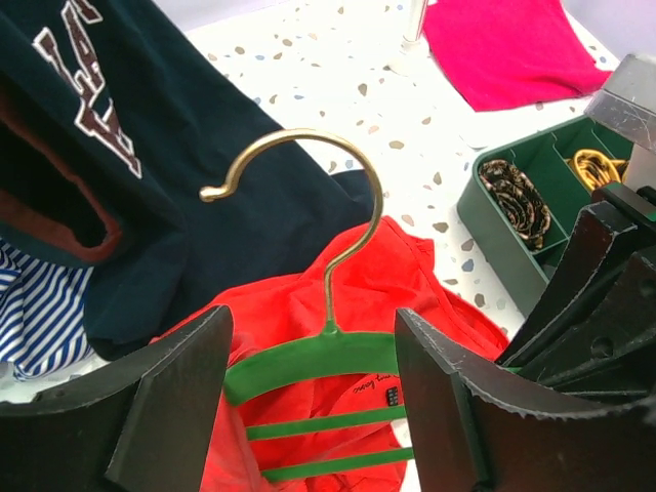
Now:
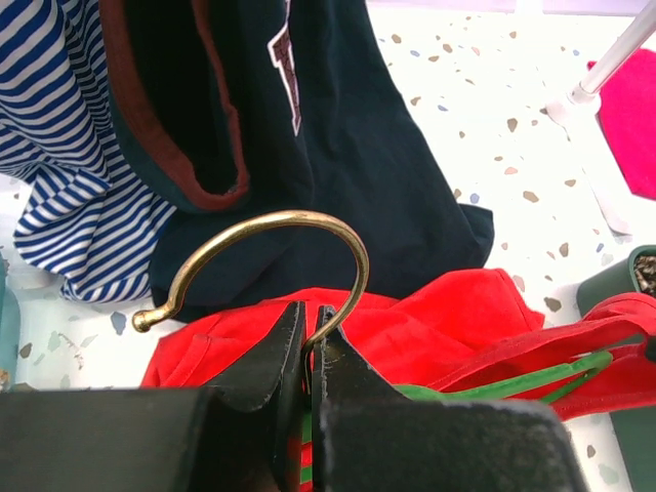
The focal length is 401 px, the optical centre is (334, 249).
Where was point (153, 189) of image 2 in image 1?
[51, 261]
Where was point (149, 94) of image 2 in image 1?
[6, 189]
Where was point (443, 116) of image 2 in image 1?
[301, 103]
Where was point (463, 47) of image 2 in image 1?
[301, 37]
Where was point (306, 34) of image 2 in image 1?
[143, 83]
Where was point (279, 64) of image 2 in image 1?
[93, 132]
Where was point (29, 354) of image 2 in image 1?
hidden
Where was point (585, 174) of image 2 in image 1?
[436, 109]
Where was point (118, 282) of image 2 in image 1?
[61, 349]
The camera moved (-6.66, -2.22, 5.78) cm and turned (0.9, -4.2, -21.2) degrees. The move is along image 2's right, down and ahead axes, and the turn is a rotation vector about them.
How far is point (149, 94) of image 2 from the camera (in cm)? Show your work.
Same point in image 1: (6, 189)
Lens distortion: small
Without the rotation = (6, 189) rotated by (-0.9, 4.2, 21.2) degrees = (92, 95)
Shift in x = 92 − 149 = -57 px
Pixels from centre = 92 − 334 = -242 px
Depth = (focal length × move right − pixels from centre × move ahead) / shift = (401 × (-6.66) − (-242) × 5.78) / (-57) = (-2670.66 − (-1398.76)) / (-57) = -1271.9 / (-57) = 22.3 cm
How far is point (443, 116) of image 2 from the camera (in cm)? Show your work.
Same point in image 1: (301, 103)
Lens distortion: small
Without the rotation = (301, 103) rotated by (-0.9, 4.2, 21.2) degrees = (383, 113)
Shift in x = 383 − 443 = -60 px
Pixels from centre = 383 − 334 = 49 px
Depth = (focal length × move right − pixels from centre × move ahead) / shift = (401 × (-6.66) − 49 × 5.78) / (-60) = (-2670.66 − 283.22) / (-60) = -2953.88 / (-60) = 49.2 cm
